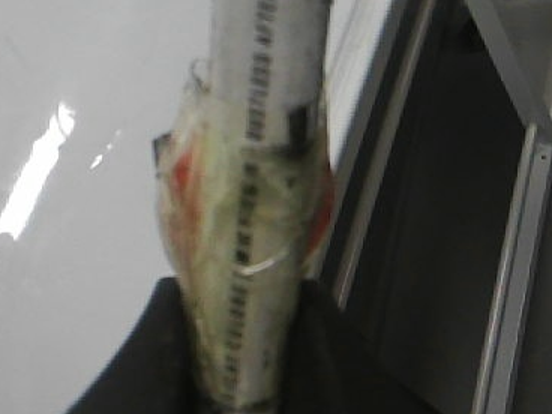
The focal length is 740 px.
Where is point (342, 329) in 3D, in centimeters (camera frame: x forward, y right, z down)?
(9.8, 0.8, 1.6)

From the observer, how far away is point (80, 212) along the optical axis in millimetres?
283

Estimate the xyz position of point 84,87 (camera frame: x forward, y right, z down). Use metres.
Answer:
(0.291, -0.077, -0.048)

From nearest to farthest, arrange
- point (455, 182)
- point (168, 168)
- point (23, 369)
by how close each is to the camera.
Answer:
point (168, 168)
point (23, 369)
point (455, 182)

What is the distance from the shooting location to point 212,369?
10.5 cm

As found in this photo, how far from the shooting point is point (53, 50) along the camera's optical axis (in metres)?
0.29

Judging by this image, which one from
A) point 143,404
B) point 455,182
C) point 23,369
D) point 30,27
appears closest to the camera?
point 143,404

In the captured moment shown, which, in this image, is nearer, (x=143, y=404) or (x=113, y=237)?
(x=143, y=404)

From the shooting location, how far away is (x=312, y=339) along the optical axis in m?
0.10

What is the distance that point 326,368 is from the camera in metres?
0.09

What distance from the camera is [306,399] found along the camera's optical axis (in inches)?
3.51

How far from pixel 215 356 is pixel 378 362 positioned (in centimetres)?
2.4

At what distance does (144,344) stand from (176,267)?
0.053ft

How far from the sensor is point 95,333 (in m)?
0.28

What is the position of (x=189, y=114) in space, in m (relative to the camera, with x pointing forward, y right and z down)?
(0.098, -0.012, -0.012)

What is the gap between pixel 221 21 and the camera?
0.289 ft

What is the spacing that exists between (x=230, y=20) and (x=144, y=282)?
0.701ft

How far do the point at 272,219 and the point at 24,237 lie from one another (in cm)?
19.9

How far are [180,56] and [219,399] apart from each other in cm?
22.7

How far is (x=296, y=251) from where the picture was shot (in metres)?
0.10

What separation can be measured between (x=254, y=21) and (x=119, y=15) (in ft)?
0.77

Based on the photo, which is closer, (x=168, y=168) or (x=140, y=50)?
(x=168, y=168)

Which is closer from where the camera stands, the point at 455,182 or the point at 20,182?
the point at 20,182
